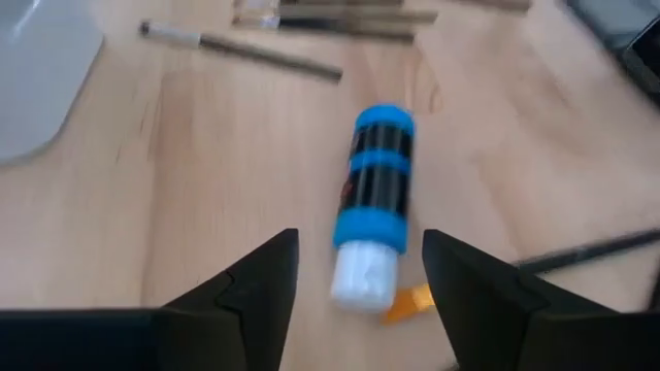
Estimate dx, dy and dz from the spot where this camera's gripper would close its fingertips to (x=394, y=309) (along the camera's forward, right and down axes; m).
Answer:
(0.042, 0.018, 0.036)

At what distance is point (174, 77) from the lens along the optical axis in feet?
0.723

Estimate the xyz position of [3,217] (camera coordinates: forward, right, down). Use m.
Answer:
(0.165, -0.164, 0.015)

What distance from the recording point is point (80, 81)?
0.678 ft

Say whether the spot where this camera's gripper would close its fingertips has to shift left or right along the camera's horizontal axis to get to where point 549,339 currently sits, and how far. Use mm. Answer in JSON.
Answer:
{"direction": "right", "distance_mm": 25}

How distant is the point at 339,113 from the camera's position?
0.212 metres

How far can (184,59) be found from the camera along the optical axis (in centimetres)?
22.9

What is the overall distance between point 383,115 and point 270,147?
0.069 metres

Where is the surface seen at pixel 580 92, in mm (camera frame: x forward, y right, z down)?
(237, 177, -69)

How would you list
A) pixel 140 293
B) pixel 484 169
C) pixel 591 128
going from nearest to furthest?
pixel 140 293
pixel 484 169
pixel 591 128

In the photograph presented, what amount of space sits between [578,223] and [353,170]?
0.429 ft

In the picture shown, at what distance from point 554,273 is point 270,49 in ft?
0.734

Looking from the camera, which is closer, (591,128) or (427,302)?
(427,302)

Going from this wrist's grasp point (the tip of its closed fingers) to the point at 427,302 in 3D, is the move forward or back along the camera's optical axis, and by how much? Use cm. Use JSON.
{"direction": "forward", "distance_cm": 4.3}

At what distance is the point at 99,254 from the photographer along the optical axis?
0.158m

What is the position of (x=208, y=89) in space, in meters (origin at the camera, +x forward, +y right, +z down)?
(0.217, -0.081, -0.065)

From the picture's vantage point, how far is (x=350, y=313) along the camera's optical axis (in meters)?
0.151

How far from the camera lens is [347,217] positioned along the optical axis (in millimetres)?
144

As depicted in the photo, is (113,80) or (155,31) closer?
(113,80)

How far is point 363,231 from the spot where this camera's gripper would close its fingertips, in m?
0.029

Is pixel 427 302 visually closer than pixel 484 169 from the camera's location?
Yes

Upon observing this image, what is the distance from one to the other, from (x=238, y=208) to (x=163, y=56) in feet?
0.443

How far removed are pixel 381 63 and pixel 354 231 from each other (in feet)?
0.489

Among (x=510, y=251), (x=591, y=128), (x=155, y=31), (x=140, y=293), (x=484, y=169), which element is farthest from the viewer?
(x=155, y=31)

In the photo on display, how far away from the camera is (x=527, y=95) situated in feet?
0.761

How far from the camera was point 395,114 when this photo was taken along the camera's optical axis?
169mm

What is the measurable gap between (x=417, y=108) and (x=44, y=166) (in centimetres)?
22.0
